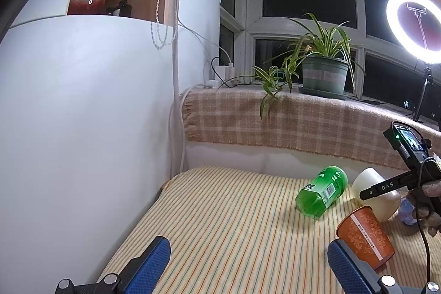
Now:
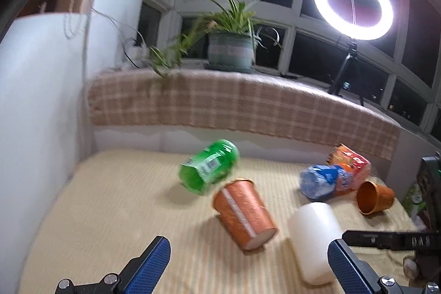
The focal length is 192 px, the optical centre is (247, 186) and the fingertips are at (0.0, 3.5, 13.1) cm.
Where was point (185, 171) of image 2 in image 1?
[301, 195]
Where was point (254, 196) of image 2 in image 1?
[377, 223]
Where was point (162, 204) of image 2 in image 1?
[280, 227]
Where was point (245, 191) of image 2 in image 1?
[370, 218]
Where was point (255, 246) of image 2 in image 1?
[378, 268]
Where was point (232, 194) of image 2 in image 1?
[360, 220]
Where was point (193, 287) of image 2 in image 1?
out of view
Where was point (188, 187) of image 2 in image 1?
[303, 211]
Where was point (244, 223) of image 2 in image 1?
[373, 247]
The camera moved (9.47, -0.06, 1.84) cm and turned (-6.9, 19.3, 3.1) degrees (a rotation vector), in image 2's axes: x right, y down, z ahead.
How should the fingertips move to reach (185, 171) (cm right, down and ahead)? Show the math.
Same point in image 1: (301, 195)
Lens distortion: too large to triangulate
Depth by eye ≈ 31.7 cm
Right of the camera ≈ -10.7 cm
Down from the camera ≈ -2.6 cm
From the fingertips = (right, down, depth) - fingertips = (-10.7, -2.6, 31.7) - (0.0, 3.5, 13.1) = (-10.7, -6.1, 18.6) cm
Between the fingers? no
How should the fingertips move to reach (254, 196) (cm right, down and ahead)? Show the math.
Same point in image 1: (377, 223)
Lens distortion: too large to triangulate
Depth by eye ≈ 26.1 cm
Right of the camera = (x - centre x) · depth / focal length = (254 - 247) · 26.1 / 192 = 1.0 cm
Down from the camera = (y - centre y) · depth / focal length = (196 - 186) · 26.1 / 192 = 1.4 cm
From the fingertips = (right, down, depth) - fingertips = (1.0, 1.4, 26.1) - (0.0, 3.5, 13.1) = (1.0, -2.1, 13.0) cm
Between the fingers? no
